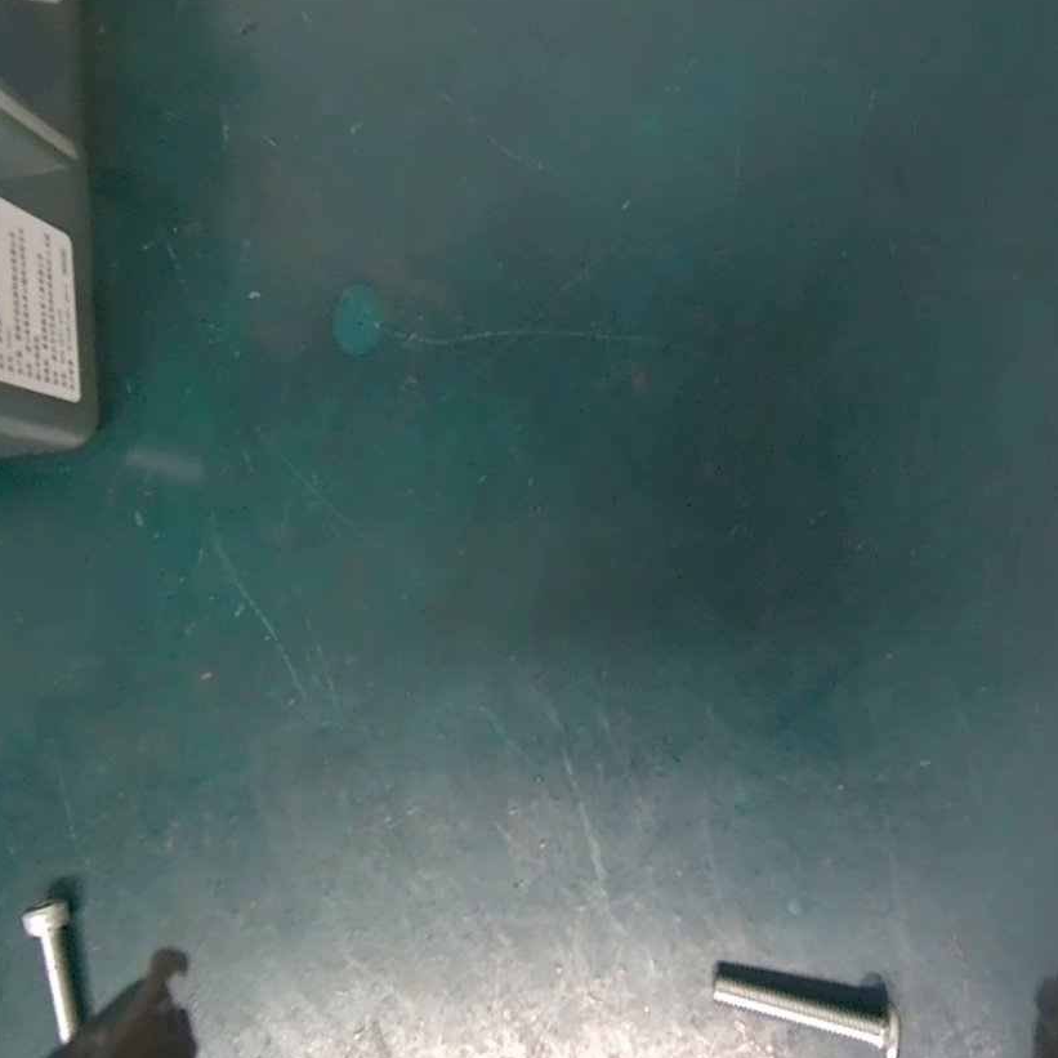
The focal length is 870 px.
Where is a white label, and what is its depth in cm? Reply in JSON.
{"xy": [23, 249], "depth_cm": 17.8}
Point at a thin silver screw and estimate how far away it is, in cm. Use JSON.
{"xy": [49, 915], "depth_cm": 19.8}
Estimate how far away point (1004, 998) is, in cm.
18.2
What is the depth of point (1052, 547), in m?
0.186
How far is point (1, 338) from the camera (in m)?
0.170
